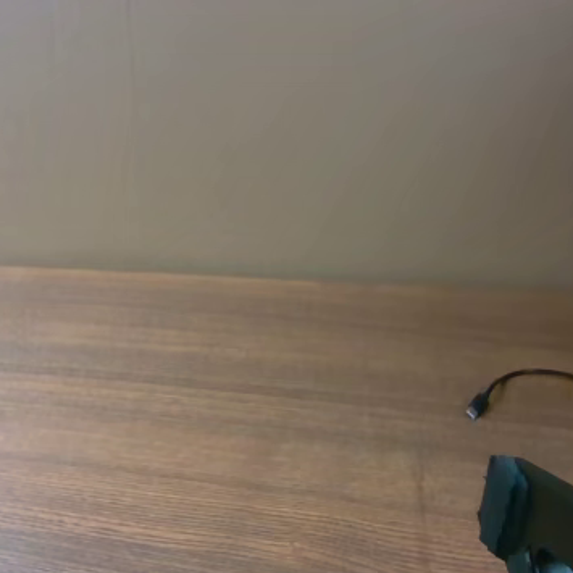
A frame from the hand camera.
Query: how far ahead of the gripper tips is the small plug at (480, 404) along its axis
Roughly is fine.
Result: 26 cm
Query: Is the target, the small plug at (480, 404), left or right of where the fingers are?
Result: right
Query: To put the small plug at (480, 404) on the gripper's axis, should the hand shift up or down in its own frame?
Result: down
